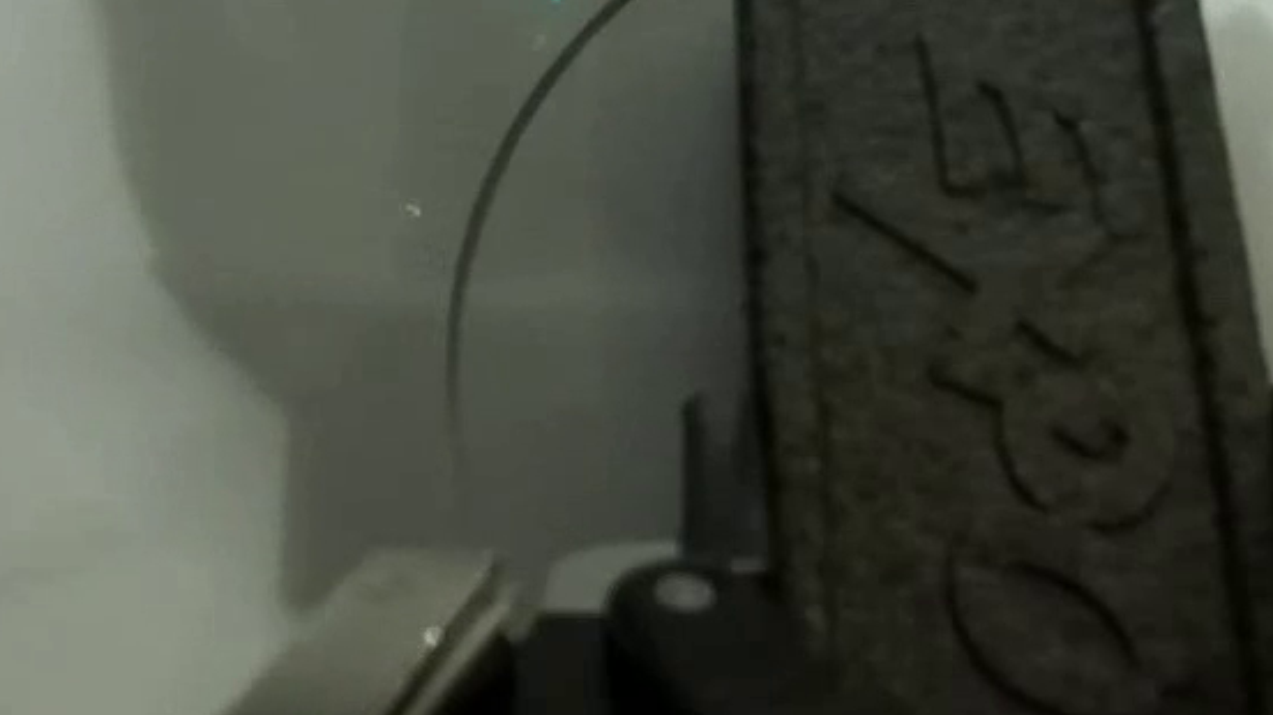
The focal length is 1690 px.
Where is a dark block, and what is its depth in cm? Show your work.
Location: (983, 187)
Edges: (754, 410), (1256, 321)
Apparent span = sqrt((1256 - 754)**2 + (410 - 321)**2) = 510 px
Actual span ~ 4.5 cm
Distance from the camera = focal length * actual span / apparent span = 1690 * 4.5 / 510 = 14.9 cm
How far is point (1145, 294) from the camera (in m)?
0.152
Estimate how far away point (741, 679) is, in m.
0.108
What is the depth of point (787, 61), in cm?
15.7
